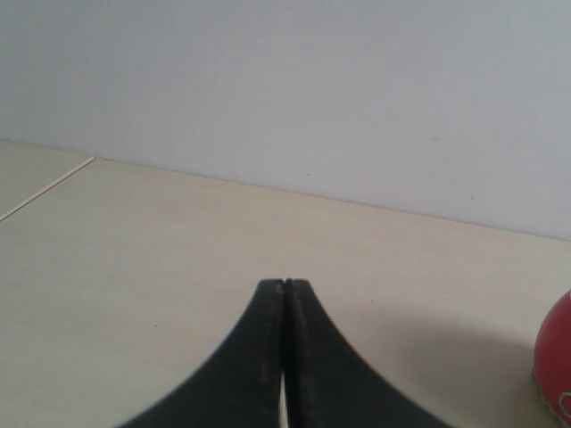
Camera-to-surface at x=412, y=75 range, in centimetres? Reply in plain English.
I'd estimate 56.1 cm.

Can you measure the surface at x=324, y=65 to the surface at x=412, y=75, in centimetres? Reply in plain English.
Somewhere around 11.3 cm.

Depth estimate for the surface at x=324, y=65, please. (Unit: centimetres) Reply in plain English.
It's about 57.0 cm away.

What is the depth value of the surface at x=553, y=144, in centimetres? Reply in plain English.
Approximately 58.0 cm.

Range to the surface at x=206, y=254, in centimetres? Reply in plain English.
It's 50.4 cm away.

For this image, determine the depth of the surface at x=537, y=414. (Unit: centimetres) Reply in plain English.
Approximately 35.9 cm.

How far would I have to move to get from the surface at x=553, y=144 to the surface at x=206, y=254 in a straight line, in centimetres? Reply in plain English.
Around 46.8 cm.

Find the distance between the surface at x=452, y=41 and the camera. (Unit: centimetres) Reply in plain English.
Roughly 53.5 cm from the viewpoint.

